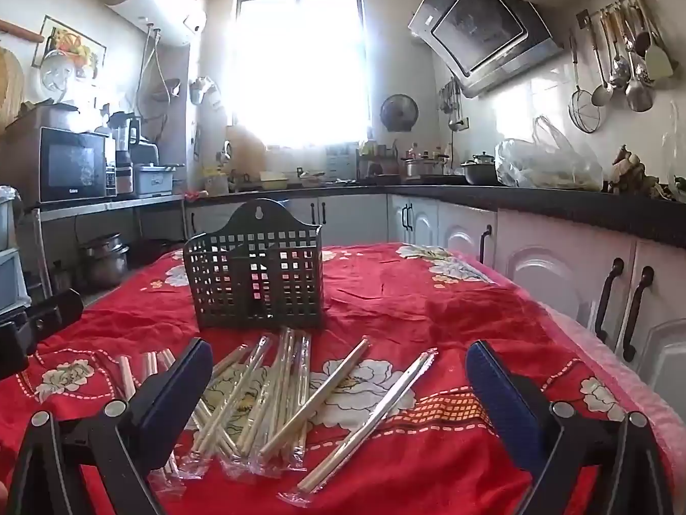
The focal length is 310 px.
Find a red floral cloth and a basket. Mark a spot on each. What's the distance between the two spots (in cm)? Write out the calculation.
Red floral cloth: pixel (423, 499), depth ≈ 13.6 cm
Basket: pixel (256, 272), depth ≈ 37.7 cm
Difference in the image plane ≈ 19.5 cm
Depth difference = 37.7 - 13.6 = 24.1 cm
Distance = √(difference in the image plane² + depth difference²) = √(19.5² + 24.1²) = 31.0 cm
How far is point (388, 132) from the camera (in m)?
2.245
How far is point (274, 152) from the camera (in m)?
2.280
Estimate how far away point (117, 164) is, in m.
1.098
